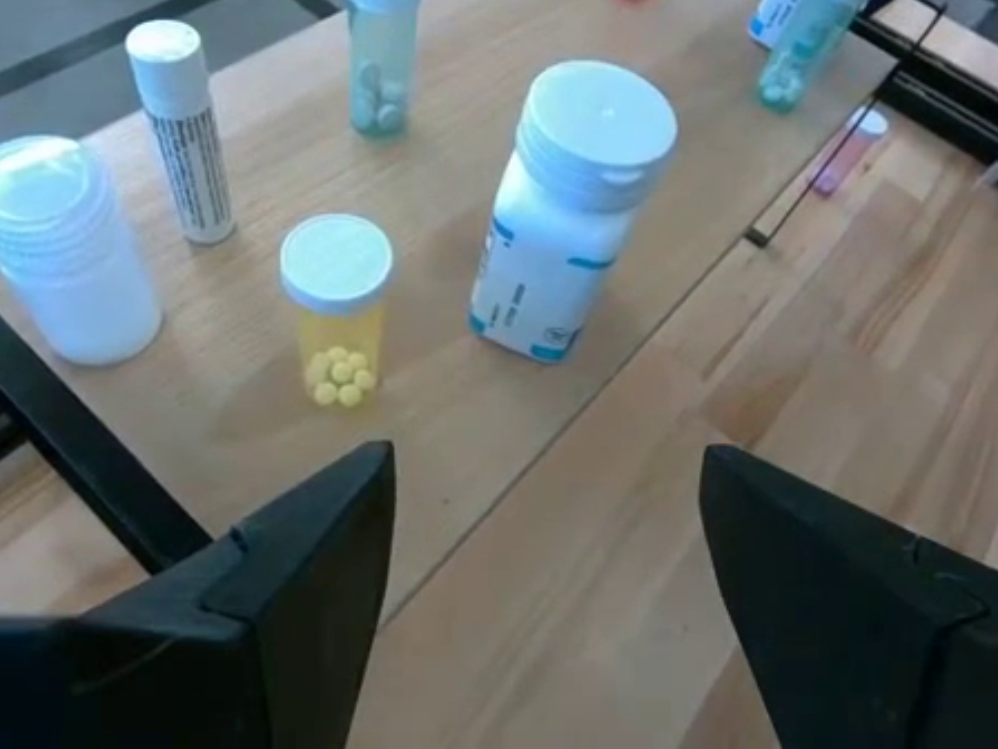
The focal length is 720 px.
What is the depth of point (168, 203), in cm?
24.5
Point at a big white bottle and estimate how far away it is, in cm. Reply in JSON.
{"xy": [564, 212], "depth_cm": 18.4}
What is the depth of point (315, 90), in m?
0.29
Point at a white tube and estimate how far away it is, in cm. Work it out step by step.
Pixel: (181, 137)
Edges: (152, 138), (218, 125)
Size in the image = sqrt((218 - 152)^2 + (138 - 125)^2) = 67 px
True size ≈ 1.8 cm
Distance from the camera = focal length * true size / size in the image = 720 * 1.8 / 67 = 19.3 cm
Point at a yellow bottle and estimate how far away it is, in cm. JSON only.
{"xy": [337, 313], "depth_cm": 17.1}
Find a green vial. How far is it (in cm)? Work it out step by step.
Pixel: (375, 41)
Edges: (350, 41), (415, 41)
Size in the image = 415 - 350 = 65 px
True size ≈ 2.2 cm
Distance from the camera = focal length * true size / size in the image = 720 * 2.2 / 65 = 24.4 cm
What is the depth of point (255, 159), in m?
0.26
